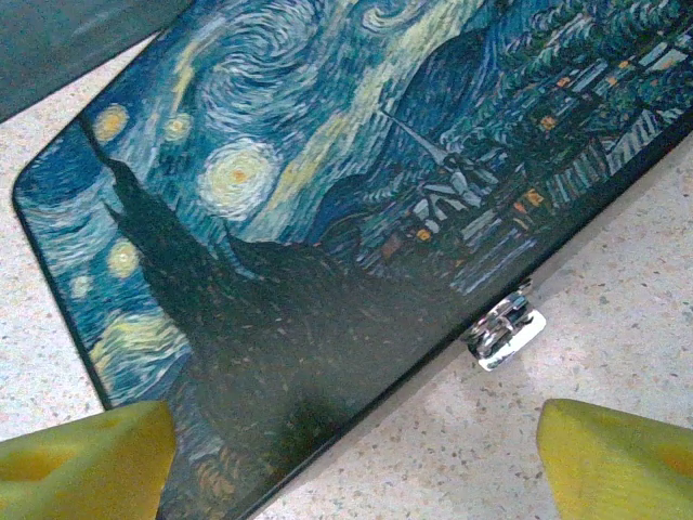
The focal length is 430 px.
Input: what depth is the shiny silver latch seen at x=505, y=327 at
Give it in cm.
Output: 13.8cm.
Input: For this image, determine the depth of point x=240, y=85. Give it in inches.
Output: 6.2in.
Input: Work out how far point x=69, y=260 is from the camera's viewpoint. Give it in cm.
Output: 16.4cm.
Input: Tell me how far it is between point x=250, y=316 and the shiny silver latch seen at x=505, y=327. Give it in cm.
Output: 8.2cm.
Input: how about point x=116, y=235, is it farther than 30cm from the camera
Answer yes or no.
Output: No.
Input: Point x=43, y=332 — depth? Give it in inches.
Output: 10.8in.
